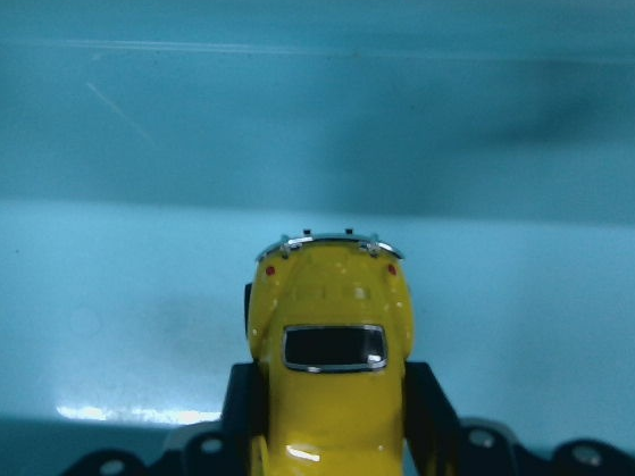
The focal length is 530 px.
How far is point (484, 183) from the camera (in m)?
0.203
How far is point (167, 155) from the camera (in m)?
0.208
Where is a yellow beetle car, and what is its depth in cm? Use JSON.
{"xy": [329, 331], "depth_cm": 13.3}
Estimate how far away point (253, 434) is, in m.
0.125
